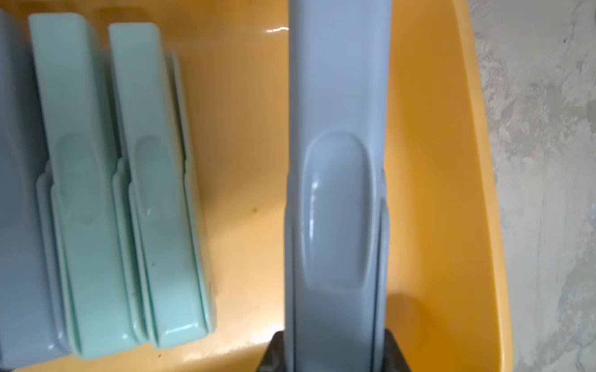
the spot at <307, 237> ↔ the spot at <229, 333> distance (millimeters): 138
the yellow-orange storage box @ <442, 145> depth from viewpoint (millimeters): 163
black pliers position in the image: can't see any black pliers
